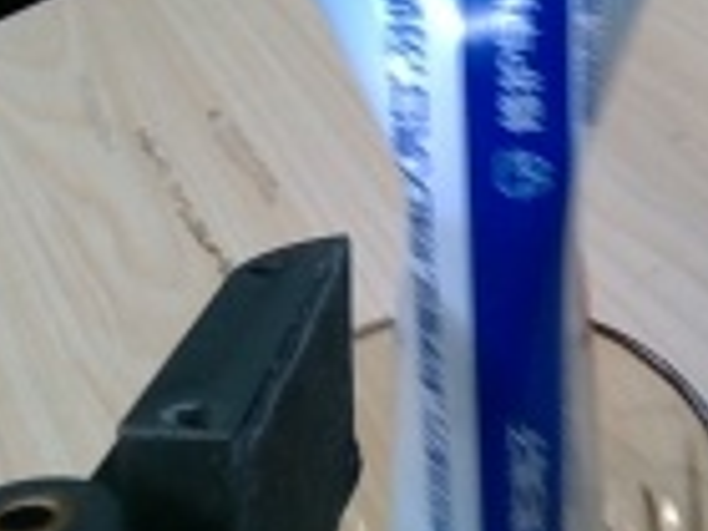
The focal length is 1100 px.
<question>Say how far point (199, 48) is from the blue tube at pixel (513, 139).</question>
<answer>32.9 centimeters</answer>
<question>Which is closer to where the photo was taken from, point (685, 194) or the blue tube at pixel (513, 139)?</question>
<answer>the blue tube at pixel (513, 139)</answer>
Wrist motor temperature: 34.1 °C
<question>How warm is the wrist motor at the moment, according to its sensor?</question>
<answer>The wrist motor is at 34.1 °C.</answer>
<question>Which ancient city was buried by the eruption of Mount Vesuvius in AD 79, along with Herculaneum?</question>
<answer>Pompeii was buried by that eruption.</answer>
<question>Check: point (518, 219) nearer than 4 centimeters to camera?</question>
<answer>no</answer>
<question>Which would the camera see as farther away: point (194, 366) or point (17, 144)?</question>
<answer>point (17, 144)</answer>
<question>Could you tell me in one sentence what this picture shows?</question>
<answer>A blue and white tube with printed characters stands out in front of a pale wood-grain surface, beside a dark gripper finger.</answer>
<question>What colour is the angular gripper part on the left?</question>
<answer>Black or very dark grey</answer>
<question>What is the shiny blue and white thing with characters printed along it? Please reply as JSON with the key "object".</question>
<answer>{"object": "tube"}</answer>
